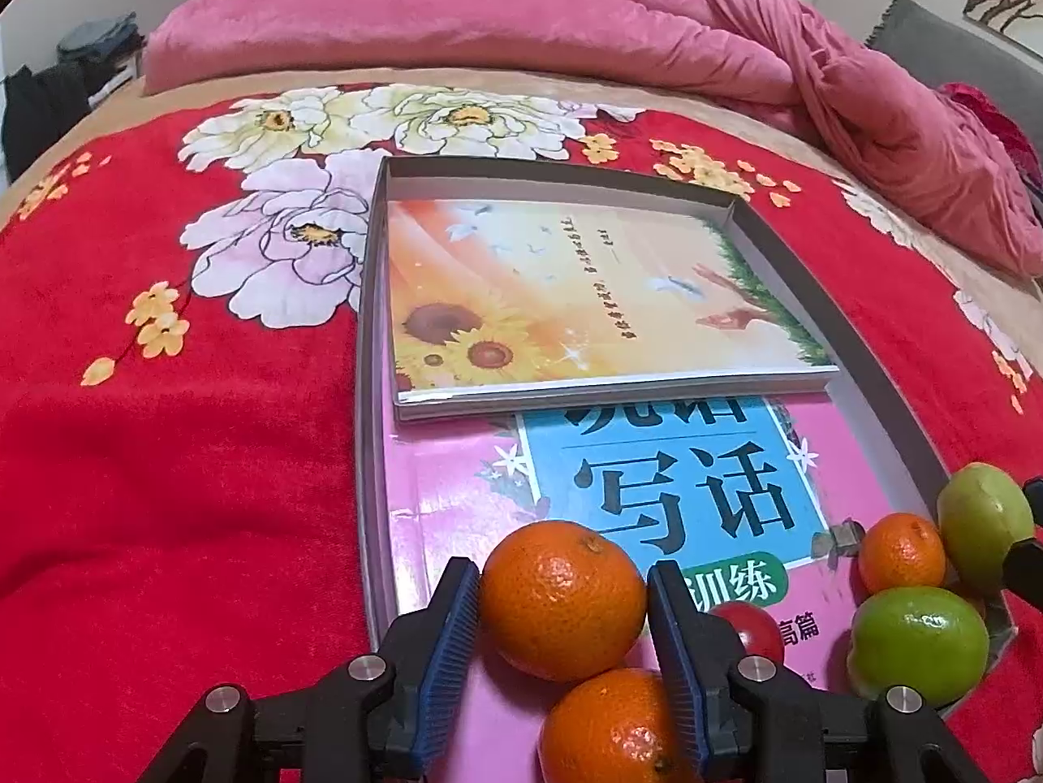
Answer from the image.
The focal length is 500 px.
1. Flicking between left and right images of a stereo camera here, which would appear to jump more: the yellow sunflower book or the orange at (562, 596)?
The orange.
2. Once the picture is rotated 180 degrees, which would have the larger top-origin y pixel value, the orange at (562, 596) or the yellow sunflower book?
The yellow sunflower book.
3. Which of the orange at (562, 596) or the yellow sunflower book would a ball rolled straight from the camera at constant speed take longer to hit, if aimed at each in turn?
The yellow sunflower book.
